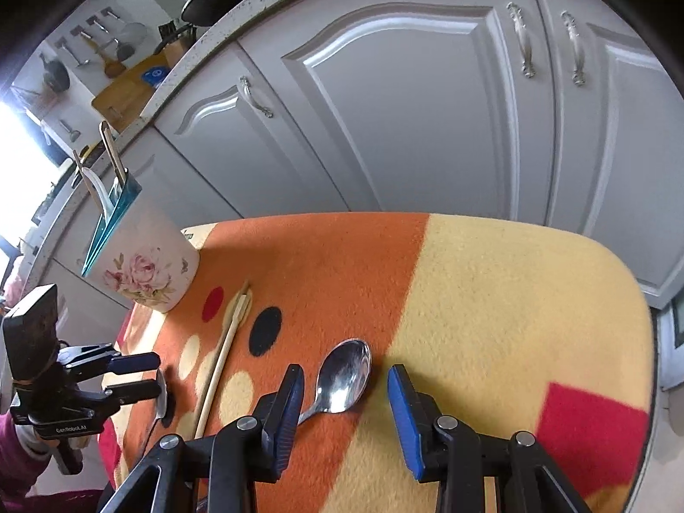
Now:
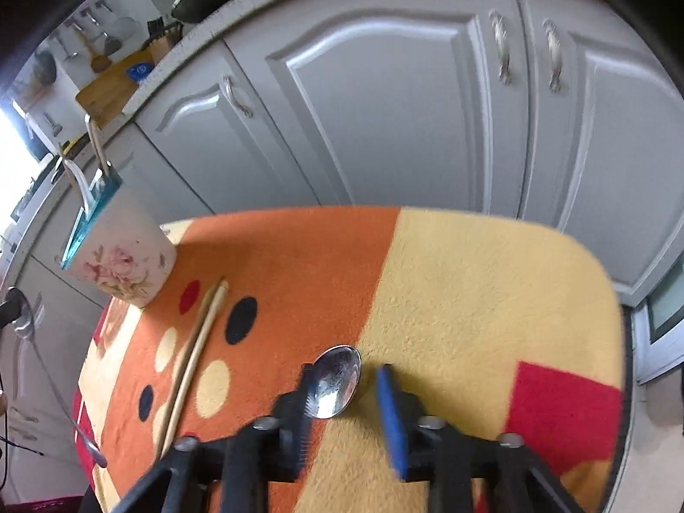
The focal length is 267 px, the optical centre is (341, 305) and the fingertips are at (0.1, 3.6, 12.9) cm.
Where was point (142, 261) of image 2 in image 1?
[164, 268]
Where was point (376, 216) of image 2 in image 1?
[404, 223]
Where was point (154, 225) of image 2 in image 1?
[176, 230]
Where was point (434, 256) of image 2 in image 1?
[465, 266]
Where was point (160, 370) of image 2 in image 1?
[184, 377]
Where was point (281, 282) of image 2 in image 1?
[306, 291]
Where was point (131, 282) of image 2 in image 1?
[153, 289]
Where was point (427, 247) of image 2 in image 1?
[457, 257]
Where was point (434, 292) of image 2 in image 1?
[465, 306]
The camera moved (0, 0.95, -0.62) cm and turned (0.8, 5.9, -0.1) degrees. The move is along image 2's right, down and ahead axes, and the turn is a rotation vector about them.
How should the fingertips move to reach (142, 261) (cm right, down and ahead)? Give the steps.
In image 1: (164, 268)
Lens distortion: too large to triangulate
Estimated depth ≈ 21.6 cm
Right of the camera ≈ -20.6 cm
Down from the camera ≈ -4.5 cm
From the fingertips = (right, down, depth) - fingertips = (-20.6, -4.5, 21.6) - (0.1, 3.6, 12.9) = (-20.7, -8.1, 8.7) cm
Between the fingers? no
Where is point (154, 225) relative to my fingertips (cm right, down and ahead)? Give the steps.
In image 1: (176, 230)
Lens distortion: too large to triangulate
Estimated depth ≈ 23.4 cm
Right of the camera ≈ -20.9 cm
Down from the camera ≈ -8.9 cm
From the fingertips = (right, down, depth) - fingertips = (-20.9, -8.9, 23.4) - (0.1, 3.6, 12.9) = (-21.0, -12.5, 10.5) cm
Between the fingers? no
